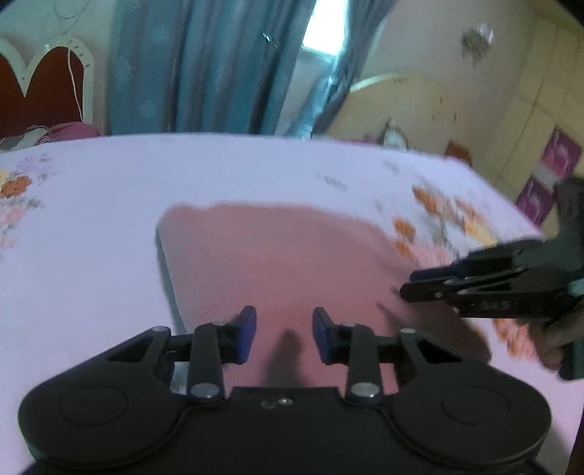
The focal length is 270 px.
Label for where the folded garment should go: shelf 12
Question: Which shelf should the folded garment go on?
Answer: Shelf 12

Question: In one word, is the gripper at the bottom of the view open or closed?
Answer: Open

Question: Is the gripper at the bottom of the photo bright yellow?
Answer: No, it's black

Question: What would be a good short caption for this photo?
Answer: Grippers working with cloth on a bed

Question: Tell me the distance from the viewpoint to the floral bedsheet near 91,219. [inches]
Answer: I'd estimate 9.4 inches.

